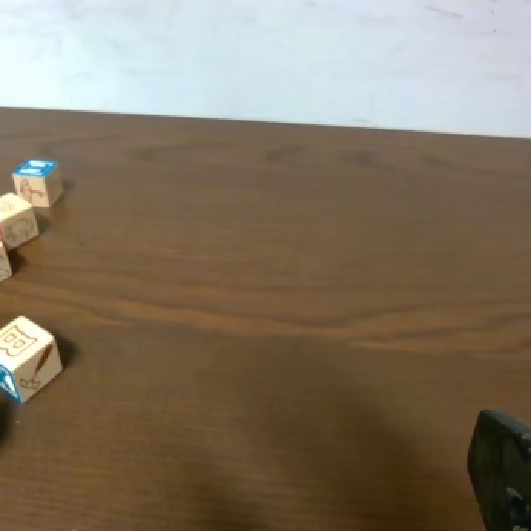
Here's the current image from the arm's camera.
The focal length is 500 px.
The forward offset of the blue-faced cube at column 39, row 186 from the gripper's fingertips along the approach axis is 335 mm.
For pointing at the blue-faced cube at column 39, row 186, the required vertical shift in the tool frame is down.
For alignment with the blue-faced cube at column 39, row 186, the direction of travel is left.
